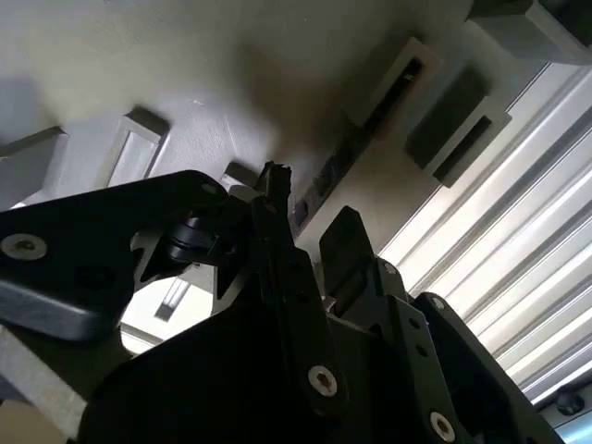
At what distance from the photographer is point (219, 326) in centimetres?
7.5

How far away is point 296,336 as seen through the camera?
0.068 metres

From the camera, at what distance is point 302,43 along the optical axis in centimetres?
14.6

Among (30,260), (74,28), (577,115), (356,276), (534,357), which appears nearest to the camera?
(30,260)

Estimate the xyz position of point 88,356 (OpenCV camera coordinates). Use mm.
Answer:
(-34, 23, 60)

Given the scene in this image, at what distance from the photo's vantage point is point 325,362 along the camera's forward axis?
67mm

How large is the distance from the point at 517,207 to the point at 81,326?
0.199 m

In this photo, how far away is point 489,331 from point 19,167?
0.867 feet

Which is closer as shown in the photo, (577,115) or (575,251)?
(577,115)

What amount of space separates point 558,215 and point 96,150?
0.231 metres

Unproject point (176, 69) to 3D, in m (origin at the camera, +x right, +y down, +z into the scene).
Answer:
(-0.049, -0.062, 0.149)

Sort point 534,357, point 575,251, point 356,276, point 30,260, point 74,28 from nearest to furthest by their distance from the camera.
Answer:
point 30,260 → point 356,276 → point 74,28 → point 575,251 → point 534,357

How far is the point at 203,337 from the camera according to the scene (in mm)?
71

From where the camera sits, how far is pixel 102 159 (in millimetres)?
167

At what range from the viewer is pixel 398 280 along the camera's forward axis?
4.51 inches

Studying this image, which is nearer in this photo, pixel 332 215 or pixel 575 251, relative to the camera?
pixel 332 215

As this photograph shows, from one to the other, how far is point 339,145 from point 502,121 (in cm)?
6.5

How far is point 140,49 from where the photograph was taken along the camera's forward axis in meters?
0.145

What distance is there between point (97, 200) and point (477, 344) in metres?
0.103

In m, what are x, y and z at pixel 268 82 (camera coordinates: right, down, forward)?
(-0.011, -0.058, 0.152)

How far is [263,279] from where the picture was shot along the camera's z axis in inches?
3.34

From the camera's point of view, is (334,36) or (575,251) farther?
(575,251)

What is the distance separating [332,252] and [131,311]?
0.145 m
